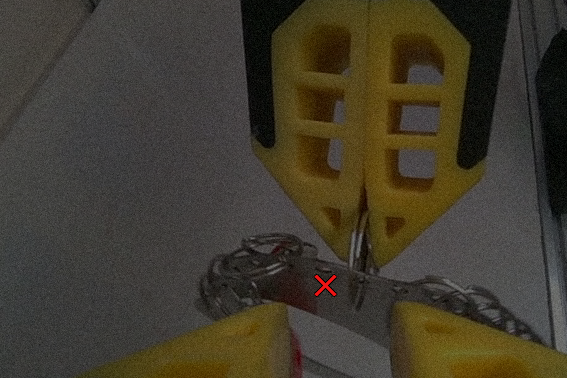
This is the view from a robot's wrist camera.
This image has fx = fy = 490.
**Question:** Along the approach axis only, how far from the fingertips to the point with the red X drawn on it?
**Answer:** around 2.4 cm

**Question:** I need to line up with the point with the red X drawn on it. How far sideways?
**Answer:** 0.3 cm to the left

